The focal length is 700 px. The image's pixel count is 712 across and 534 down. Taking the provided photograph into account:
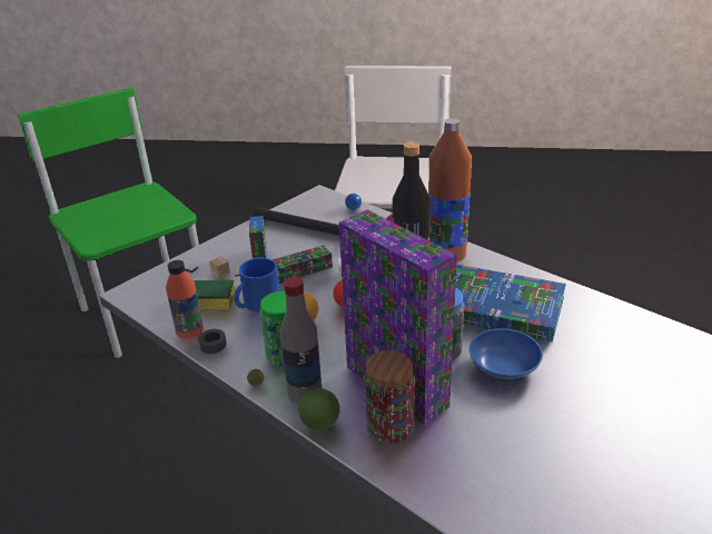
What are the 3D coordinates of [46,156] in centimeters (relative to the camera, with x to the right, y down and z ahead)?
(-113.2, -40.5, 254.7)

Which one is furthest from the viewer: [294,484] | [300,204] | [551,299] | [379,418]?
[294,484]

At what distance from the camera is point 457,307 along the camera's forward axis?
1.195 metres

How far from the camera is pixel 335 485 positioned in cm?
209.0

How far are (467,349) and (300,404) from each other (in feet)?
1.140

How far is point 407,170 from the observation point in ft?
4.408

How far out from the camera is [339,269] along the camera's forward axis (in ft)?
4.769

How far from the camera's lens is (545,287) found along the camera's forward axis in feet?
4.530

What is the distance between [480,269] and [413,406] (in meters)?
0.453

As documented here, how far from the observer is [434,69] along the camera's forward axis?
2.720 metres

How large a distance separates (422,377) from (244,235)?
738 mm

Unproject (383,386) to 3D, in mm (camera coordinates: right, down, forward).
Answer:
(40, 177, 1031)

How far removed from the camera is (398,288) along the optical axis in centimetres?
103.3

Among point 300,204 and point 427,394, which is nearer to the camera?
point 427,394

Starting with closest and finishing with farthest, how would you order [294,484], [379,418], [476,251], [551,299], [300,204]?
[379,418] → [551,299] → [476,251] → [300,204] → [294,484]

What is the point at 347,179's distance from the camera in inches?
110.08

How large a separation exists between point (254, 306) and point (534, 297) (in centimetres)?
55.4

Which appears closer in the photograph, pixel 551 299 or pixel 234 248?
pixel 551 299

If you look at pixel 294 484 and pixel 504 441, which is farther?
pixel 294 484

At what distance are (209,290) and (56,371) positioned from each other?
57.53 inches

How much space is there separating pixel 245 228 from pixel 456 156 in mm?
570

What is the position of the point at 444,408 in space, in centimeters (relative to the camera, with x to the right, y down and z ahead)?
(14.6, 23.4, 114.7)

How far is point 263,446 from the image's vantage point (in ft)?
7.319
